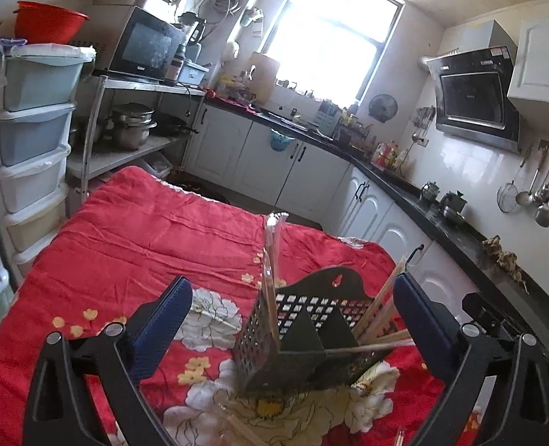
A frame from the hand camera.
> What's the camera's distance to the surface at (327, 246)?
0.64 m
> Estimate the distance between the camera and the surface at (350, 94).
2.20 m
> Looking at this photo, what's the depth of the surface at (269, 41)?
2.00 m
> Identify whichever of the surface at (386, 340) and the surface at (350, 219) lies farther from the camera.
the surface at (350, 219)
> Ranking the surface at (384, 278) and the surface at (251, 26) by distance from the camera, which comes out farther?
the surface at (251, 26)
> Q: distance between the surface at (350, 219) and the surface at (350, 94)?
1.45 m
